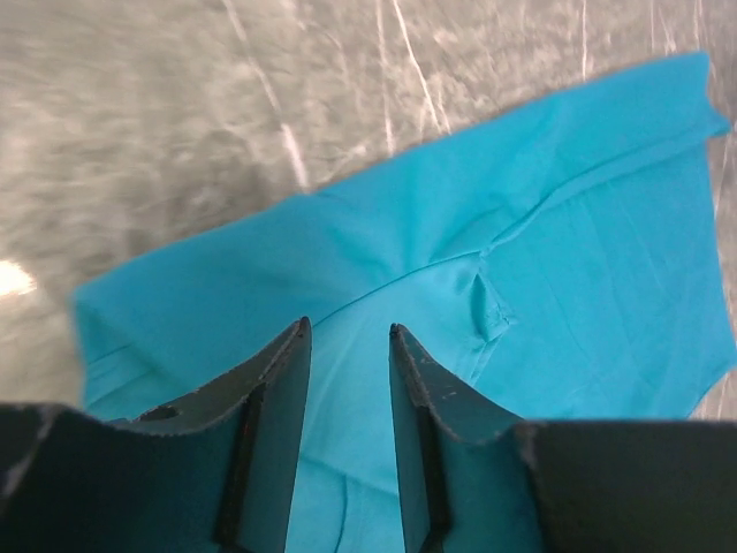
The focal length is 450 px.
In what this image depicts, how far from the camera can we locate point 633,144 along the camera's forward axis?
15.42 inches

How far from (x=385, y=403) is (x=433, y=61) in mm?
206

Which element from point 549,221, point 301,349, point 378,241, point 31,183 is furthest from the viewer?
point 549,221

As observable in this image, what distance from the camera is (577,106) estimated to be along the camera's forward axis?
0.343 meters

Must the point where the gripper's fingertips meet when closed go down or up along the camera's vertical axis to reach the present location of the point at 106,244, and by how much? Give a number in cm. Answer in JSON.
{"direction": "up", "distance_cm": 3.2}

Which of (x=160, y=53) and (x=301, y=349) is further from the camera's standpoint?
(x=160, y=53)

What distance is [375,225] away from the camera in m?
0.240

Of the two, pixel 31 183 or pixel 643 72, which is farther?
pixel 643 72

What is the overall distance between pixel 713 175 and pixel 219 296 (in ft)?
1.842

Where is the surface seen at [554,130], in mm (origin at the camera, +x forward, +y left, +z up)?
(326, -136, 108)

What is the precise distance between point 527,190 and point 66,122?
0.267 m

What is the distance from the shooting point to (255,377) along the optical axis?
95 millimetres

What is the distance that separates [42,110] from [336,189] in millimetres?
126

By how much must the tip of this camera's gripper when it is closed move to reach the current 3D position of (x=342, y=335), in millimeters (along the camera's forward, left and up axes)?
(86, 7, -12)

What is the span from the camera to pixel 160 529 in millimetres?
52

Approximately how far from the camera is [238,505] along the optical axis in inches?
2.80

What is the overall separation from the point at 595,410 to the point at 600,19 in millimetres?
328

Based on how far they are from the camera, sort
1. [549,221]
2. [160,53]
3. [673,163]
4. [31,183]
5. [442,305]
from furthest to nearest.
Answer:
[673,163]
[549,221]
[442,305]
[160,53]
[31,183]

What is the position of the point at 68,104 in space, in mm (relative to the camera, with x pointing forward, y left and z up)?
(173, 116, 68)

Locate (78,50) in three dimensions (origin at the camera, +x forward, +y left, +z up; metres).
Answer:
(0.175, 0.113, 0.090)

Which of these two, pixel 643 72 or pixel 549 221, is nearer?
pixel 549 221

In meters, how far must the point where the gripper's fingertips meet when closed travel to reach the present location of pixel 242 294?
0.076

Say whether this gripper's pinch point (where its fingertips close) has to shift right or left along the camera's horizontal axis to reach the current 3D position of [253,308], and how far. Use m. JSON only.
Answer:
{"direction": "left", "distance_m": 0.046}

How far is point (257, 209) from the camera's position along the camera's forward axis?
8.51 inches

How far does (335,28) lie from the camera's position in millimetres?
236

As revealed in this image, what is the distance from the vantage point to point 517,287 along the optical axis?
31.7 centimetres

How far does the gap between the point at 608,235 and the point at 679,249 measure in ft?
0.435
